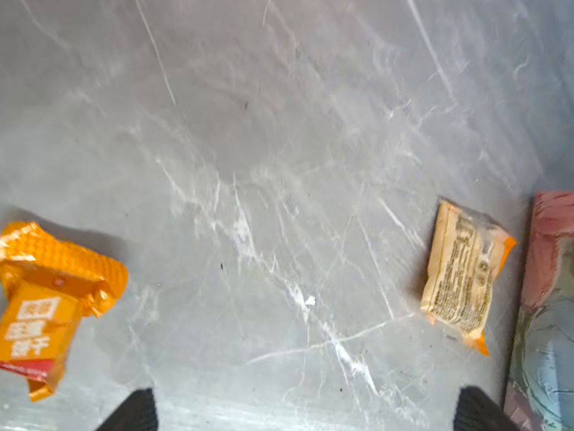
Right or left: which direction should I push the tan bar at (465, 280) to widen its gap from the photo's centre line? right
If the arm on the image's left takes whichever of the two is further left, which does it take, the orange packet at (46, 306) or the tan bar at (465, 280)? the orange packet
If a lamp at the camera lit two equally pale objects, which would get more light, the orange packet at (46, 306) or the tan bar at (465, 280)? the orange packet
